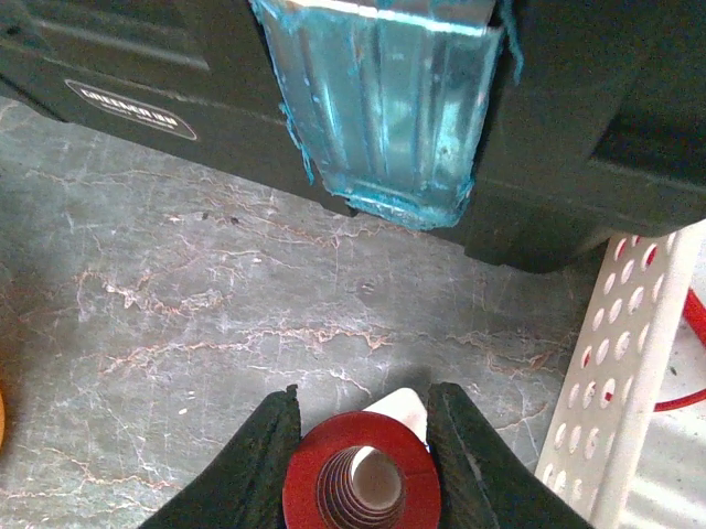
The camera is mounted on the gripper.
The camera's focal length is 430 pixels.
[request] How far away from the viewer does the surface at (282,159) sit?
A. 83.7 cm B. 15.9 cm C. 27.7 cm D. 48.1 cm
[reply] B
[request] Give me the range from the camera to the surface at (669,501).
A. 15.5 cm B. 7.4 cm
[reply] A
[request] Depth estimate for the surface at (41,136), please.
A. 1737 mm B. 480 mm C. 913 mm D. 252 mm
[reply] D
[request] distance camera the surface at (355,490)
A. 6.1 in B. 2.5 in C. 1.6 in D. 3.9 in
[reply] D
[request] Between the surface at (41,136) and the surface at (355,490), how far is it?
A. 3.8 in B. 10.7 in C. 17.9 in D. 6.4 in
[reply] B
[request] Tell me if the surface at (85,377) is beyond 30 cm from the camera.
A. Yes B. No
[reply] B
